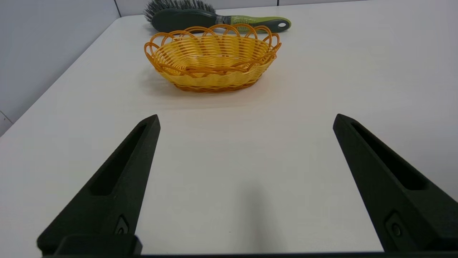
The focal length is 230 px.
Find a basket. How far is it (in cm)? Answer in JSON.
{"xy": [212, 62], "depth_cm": 35.0}
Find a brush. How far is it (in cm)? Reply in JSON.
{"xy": [172, 15], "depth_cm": 44.9}
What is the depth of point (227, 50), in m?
0.36
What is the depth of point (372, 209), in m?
0.09
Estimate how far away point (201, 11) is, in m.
0.45
